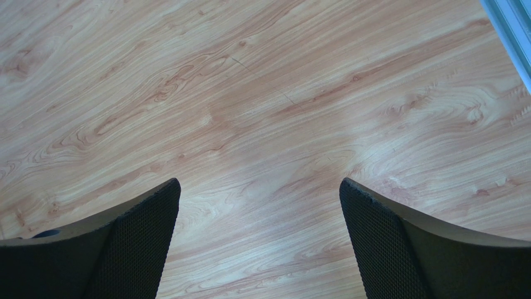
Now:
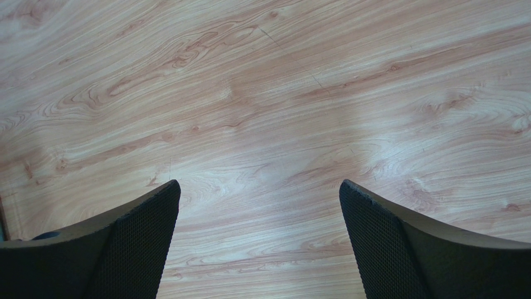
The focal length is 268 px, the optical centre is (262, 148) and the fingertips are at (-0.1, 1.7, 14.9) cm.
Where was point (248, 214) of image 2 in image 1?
[240, 232]
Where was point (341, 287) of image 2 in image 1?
[338, 294]
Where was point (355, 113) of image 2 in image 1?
[327, 124]
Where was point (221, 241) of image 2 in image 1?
[217, 263]
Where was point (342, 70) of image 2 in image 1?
[310, 86]
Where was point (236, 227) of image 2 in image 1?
[230, 247]
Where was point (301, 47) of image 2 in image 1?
[270, 70]
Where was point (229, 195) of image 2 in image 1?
[219, 216]
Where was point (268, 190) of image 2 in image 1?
[256, 207]
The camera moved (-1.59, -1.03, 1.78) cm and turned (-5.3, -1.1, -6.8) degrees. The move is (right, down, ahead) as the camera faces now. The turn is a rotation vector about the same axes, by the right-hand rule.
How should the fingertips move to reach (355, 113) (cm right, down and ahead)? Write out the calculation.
In image 1: (327, 124)
Lens distortion: small
With the camera's turn undone = (327, 124) rotated by (5.3, 1.1, 6.8) degrees = (337, 107)
Shift in x = 337 - 355 = -18 px
Pixels from centre = 337 - 262 = 75 px
Depth = (focal length * move right - pixels from centre * move ahead) / shift = (268 * (-1.59) - 75 * 1.78) / (-18) = (-426.12 - 133.5) / (-18) = -559.62 / (-18) = 31.1 cm
Right of the camera = (x - centre x) * depth / focal length = (355 - 262) * 31.1 / 268 = 10.8 cm
Down from the camera = (y - centre y) * depth / focal length = (113 - 148) * 31.1 / 268 = -4.1 cm
Offset = (right, down, depth) - fingertips = (10.8, -4.1, 31.1) - (-0.1, 1.7, 14.9) = (10.9, -5.8, 16.2) cm
If I closed now, would that point be between the fingertips? no
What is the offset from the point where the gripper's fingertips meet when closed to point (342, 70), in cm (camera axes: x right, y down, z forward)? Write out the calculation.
In image 1: (310, 86)
Lens distortion: small
With the camera's turn undone = (310, 86) rotated by (5.3, 1.1, 6.8) degrees = (325, 66)
Shift in x = 325 - 342 = -17 px
Pixels from centre = 325 - 262 = 63 px
Depth = (focal length * move right - pixels from centre * move ahead) / shift = (268 * (-1.59) - 63 * 1.78) / (-17) = (-426.12 - 112.14) / (-17) = -538.26 / (-17) = 31.7 cm
Right of the camera = (x - centre x) * depth / focal length = (342 - 262) * 31.7 / 268 = 9.5 cm
Down from the camera = (y - centre y) * depth / focal length = (70 - 148) * 31.7 / 268 = -9.2 cm
Offset = (right, down, depth) - fingertips = (9.5, -9.2, 31.7) - (-0.1, 1.7, 14.9) = (9.6, -10.9, 16.8) cm
If I closed now, would that point be between the fingertips? no
